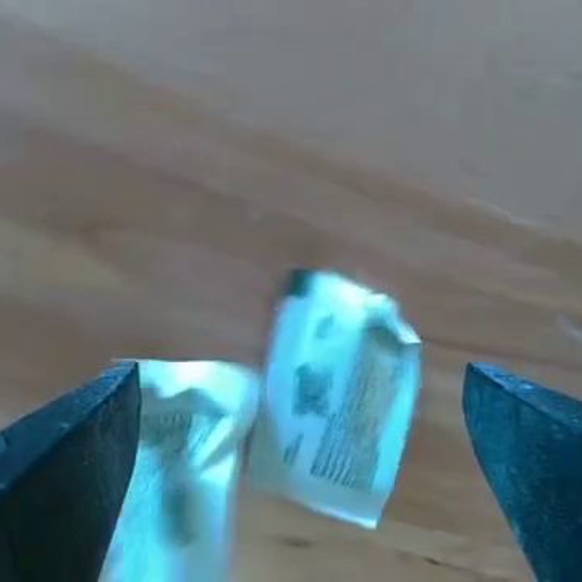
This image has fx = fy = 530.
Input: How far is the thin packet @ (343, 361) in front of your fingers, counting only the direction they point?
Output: ~0.9 cm
